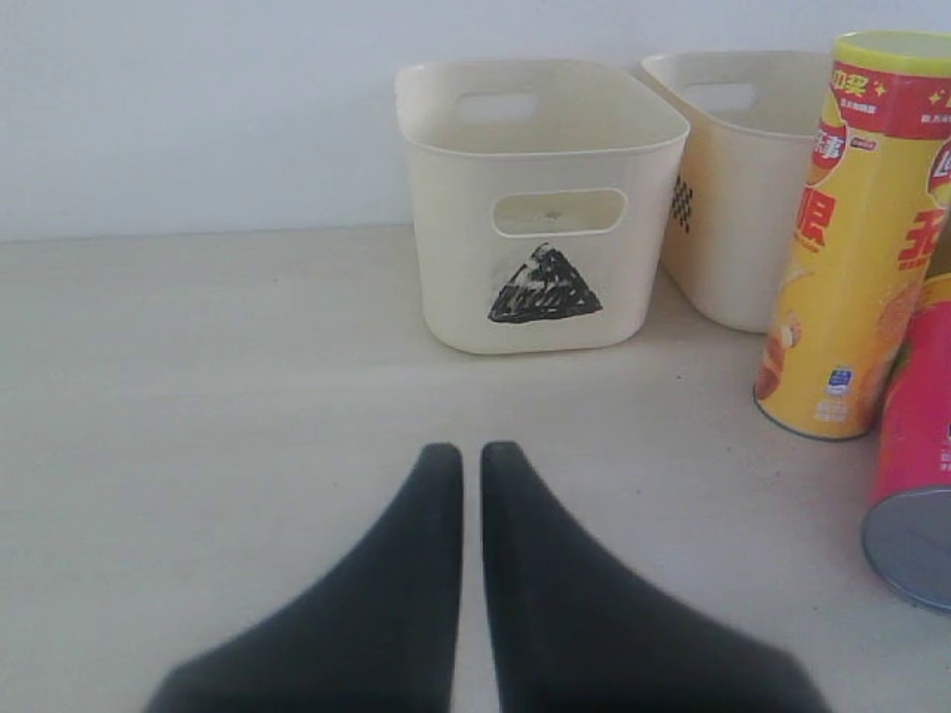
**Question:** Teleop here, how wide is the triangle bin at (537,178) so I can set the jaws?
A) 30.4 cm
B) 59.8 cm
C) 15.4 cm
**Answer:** C) 15.4 cm

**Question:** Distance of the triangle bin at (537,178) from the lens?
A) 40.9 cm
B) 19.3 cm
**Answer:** A) 40.9 cm

